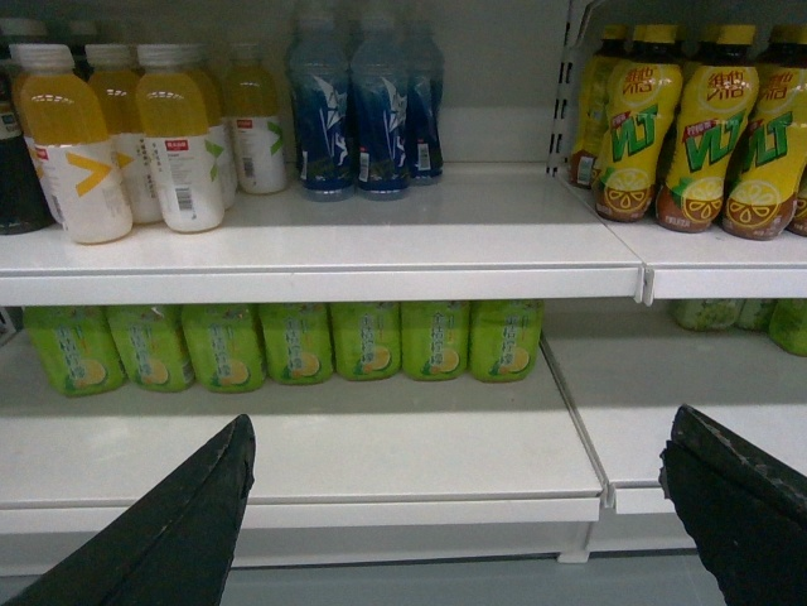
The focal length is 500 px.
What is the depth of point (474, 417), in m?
0.692
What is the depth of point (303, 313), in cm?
67.7
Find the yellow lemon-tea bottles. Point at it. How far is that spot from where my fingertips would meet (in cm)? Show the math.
Where the fingertips would meet: pixel (456, 428), depth ≈ 10.1 cm
Yellow lemon-tea bottles: pixel (694, 140), depth ≈ 53.0 cm
Ahead = object depth − fingertip depth = 53.0 − 10.1 = 42.9 cm
Right of the fingertips ≈ 29.1 cm
Down from the fingertips ≈ -20.8 cm
Total distance = √(ahead² + right² + down²) = √(42.9² + 29.1² + (-20.8)²) = 55.9 cm
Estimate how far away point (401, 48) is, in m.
0.630
